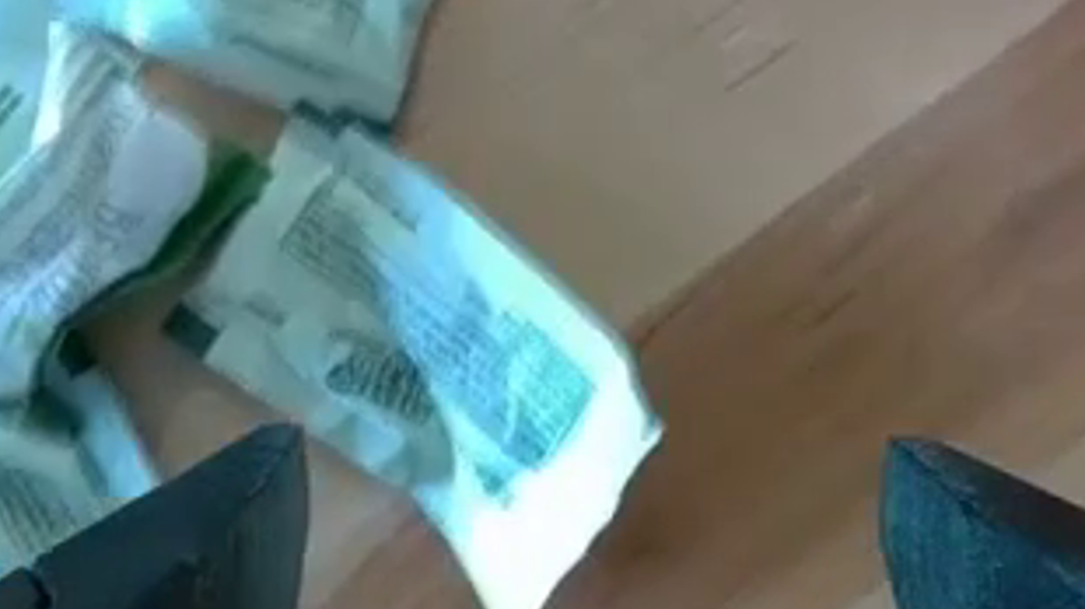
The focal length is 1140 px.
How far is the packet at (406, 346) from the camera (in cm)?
13.7
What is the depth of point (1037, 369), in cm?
13.8
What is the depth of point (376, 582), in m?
0.14
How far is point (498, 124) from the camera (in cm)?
14.0
